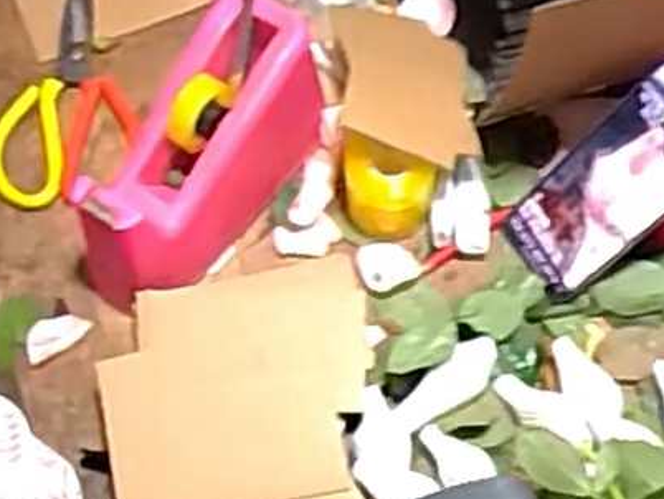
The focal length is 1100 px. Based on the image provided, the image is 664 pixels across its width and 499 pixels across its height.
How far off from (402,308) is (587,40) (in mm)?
211

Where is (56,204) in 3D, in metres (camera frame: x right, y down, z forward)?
(-0.197, -0.031, 0.798)

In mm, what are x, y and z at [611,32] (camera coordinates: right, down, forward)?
(162, -125, 649)

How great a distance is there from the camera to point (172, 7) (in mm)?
877

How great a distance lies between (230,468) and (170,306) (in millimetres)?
118

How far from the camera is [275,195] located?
30.70 inches

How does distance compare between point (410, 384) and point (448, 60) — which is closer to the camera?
point (410, 384)

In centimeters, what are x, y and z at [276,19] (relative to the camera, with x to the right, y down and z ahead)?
(-3.6, -14.9, 74.0)

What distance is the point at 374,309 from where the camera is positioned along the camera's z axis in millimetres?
737

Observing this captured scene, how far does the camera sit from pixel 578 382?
688 millimetres

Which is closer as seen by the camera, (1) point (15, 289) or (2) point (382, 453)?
(2) point (382, 453)

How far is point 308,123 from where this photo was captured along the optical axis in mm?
775

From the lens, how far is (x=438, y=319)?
27.90 inches

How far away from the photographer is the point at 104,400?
0.69 meters

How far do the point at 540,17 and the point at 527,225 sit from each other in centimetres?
16.7

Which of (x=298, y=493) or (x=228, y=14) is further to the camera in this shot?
(x=228, y=14)

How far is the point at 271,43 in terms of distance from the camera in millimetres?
740

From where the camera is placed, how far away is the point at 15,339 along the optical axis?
2.467 feet

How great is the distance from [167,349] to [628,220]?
1.006 feet

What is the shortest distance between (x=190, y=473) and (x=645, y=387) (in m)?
0.30

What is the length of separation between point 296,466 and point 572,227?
242 millimetres
